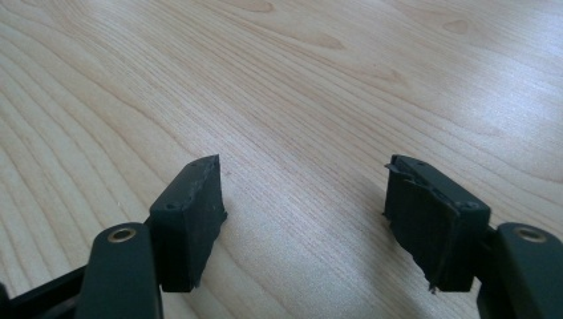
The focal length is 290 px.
Q1. Taking depth into account, what's the distance between the spot at pixel x=444, y=109 and the spot at pixel x=454, y=25? No need to be exact.
A1. 7 centimeters

Q2. Identify whichever of the spot at pixel x=444, y=109 and the spot at pixel x=19, y=279 lies farther from the camera.
A2. The spot at pixel x=444, y=109

Q3. Which is nearer to the camera, would you say: the spot at pixel x=306, y=49 or the spot at pixel x=424, y=230?
A3. The spot at pixel x=424, y=230

Q4. Which object, the spot at pixel x=166, y=130 or the spot at pixel x=454, y=25, has more distance to the camera?
A4. The spot at pixel x=454, y=25

Q5. Quick sanity check: the spot at pixel x=344, y=39 more than 8 centimeters out from the camera?
A5. Yes

Q6. Length of the straight line joining the spot at pixel x=344, y=39 and the spot at pixel x=166, y=130? No need to be exact.
A6. 10 centimeters

Q7. Measure the spot at pixel x=424, y=230 to the spot at pixel x=19, y=279, straight line. No need to be exact.
A7. 13 centimeters

